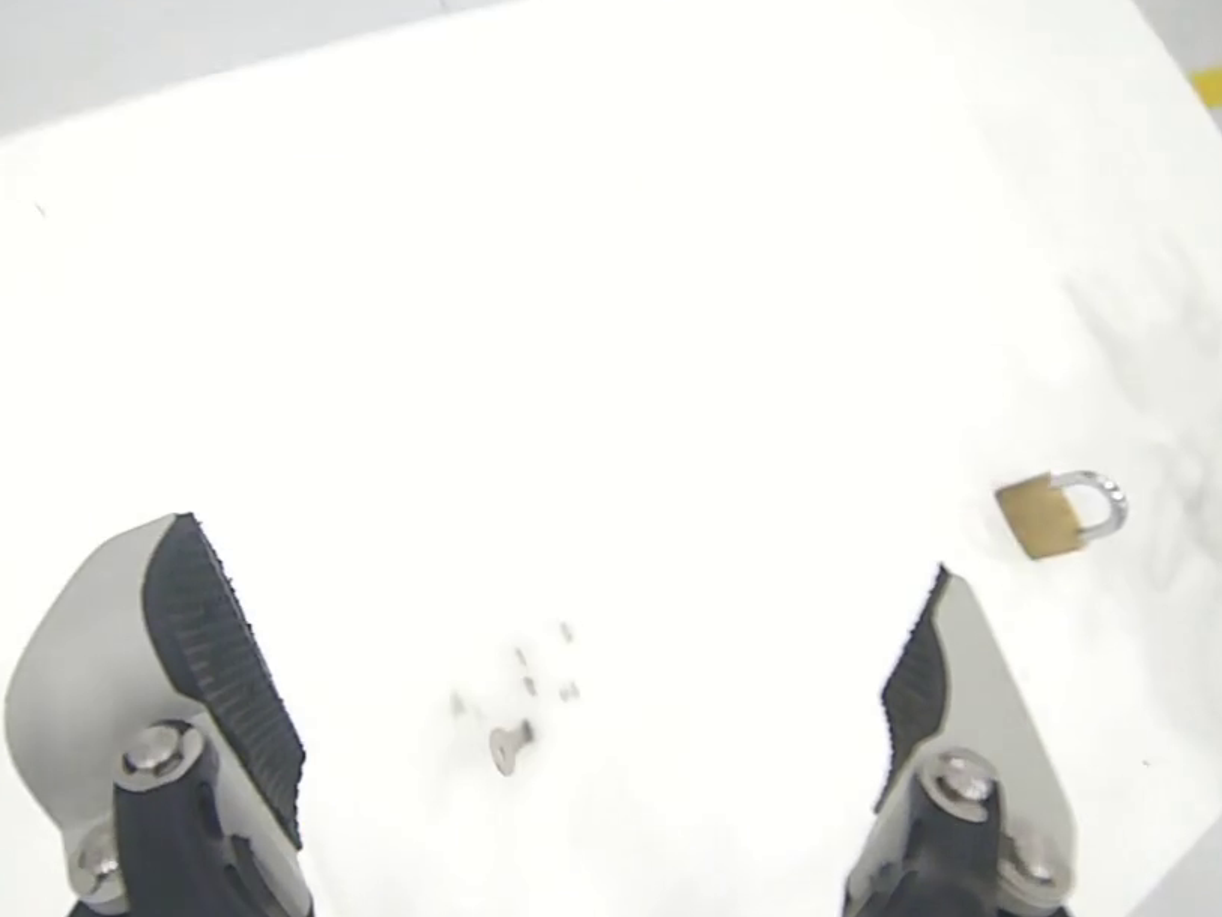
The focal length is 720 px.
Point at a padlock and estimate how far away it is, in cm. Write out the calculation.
Pixel: (1039, 511)
Opposite edges: (1053, 473), (1079, 550)
Apparent size = sqrt((1079 - 1053)^2 + (550 - 473)^2) = 81 px
Actual size: about 4.3 cm
Distance from the camera = focal length * actual size / apparent size = 720 * 4.3 / 81 = 38.2 cm
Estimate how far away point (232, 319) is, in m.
0.314
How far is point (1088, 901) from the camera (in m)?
0.365
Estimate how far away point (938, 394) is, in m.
0.403
